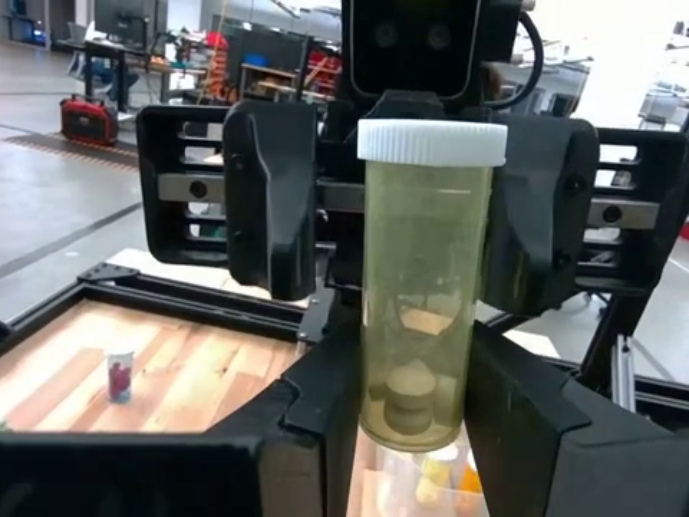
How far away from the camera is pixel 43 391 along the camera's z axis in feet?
1.59

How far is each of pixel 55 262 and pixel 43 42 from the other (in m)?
4.18

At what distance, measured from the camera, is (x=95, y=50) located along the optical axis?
4608 millimetres

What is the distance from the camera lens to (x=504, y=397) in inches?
2.89

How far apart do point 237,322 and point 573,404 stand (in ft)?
2.04

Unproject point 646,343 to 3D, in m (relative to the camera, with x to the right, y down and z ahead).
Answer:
(1.906, 0.540, 2.800)

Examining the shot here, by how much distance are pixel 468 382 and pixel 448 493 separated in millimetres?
362

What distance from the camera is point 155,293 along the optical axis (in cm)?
70.9

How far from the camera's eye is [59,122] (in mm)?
4933

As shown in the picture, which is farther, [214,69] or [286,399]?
[214,69]

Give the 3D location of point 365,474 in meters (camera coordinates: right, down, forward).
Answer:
(0.021, 0.213, 0.455)

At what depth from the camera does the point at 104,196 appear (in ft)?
11.76

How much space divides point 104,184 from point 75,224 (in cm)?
92.7

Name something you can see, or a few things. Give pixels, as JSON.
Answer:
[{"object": "clear yellowish medicine bottle", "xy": [429, 287]}]

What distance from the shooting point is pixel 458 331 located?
8.6 centimetres

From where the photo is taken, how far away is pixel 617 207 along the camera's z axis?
0.15 metres

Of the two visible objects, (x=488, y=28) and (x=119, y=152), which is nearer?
(x=488, y=28)
